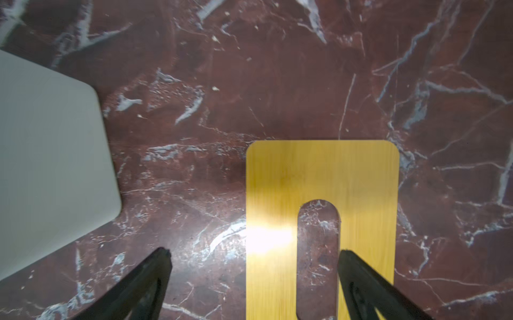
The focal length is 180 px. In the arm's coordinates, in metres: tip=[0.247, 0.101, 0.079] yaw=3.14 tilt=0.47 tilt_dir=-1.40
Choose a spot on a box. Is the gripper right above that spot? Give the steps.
Box: pixel (41, 152)
Spot straight below the gripper: (259, 218)
Gap right in the image ≈ -0.144 m
Gap up in the image ≈ 0.053 m
Image right, in the arm's axes = (cos(yaw), sin(yaw)) = (cos(3.14), sin(3.14)) = (-1.000, 0.002)
Image up, in the arm's axes = (-sin(yaw), cos(yaw)) = (-0.002, -1.000)
Move = gap right · image right + gap up · image up = -0.144 · (-1.000, 0.002) + 0.053 · (-0.002, -1.000) = (0.144, -0.053) m
Goal = tip + move = (0.247, 0.101) + (0.144, -0.053) = (0.391, 0.048) m
Distance to move = √(0.144² + (-0.053)²) = 0.153 m
Lined up (within 0.02 m)? 0.153 ≥ 0.02, so no
